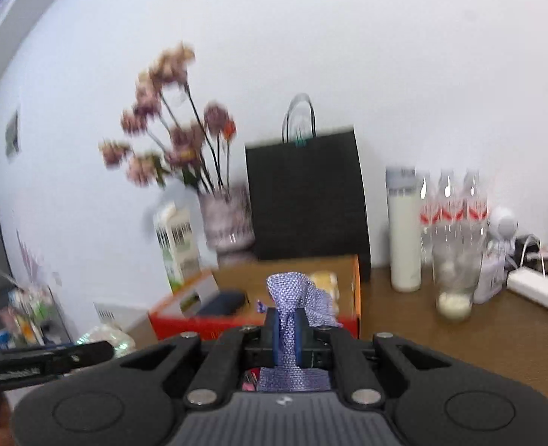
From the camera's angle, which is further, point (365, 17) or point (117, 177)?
point (117, 177)

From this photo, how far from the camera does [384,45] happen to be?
0.54 metres

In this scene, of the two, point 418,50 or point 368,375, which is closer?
point 368,375

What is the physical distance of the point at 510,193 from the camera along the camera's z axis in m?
0.50

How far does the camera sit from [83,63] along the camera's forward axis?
84.7 cm

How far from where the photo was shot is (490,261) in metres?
0.38

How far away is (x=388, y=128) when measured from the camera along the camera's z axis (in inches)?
23.00

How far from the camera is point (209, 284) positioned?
579mm

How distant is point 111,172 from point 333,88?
0.80 meters

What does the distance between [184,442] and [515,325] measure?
1.509ft

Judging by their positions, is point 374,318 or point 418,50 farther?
point 418,50

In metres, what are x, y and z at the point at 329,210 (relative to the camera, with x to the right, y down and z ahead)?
(0.113, -0.027, 0.561)

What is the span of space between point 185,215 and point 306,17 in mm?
589

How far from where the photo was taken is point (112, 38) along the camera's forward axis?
774 millimetres

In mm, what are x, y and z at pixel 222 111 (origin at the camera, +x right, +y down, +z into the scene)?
(-105, -226, 530)

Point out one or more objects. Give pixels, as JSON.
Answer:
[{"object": "knitted lilac pouch", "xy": [298, 297]}]

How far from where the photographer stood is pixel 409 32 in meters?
0.51

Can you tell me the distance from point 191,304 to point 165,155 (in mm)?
374
